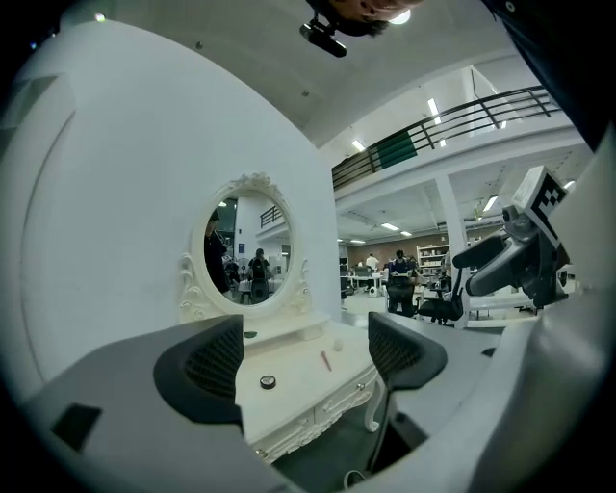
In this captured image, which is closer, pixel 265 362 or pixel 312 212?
pixel 265 362

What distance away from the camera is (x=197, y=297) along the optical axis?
19.07 inches

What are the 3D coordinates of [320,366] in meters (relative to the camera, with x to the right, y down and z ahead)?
(0.058, 0.485, 0.478)

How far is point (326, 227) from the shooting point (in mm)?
1152

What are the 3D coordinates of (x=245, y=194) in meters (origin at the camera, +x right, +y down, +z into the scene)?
(-0.316, -0.269, 0.723)

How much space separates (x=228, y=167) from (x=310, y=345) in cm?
100.8

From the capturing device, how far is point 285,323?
686 millimetres

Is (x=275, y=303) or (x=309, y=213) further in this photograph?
(x=309, y=213)

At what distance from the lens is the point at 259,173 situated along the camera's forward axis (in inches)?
30.07

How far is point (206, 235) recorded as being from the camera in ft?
1.841

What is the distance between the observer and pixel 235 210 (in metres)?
0.689

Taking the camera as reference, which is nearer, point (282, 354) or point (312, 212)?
point (282, 354)

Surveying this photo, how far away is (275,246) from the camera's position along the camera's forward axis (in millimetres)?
821

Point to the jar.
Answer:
[268,382]

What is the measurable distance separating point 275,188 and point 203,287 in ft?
2.112

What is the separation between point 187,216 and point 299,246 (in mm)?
599

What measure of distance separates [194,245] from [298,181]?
81.6cm

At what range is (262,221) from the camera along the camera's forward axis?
31.18 inches
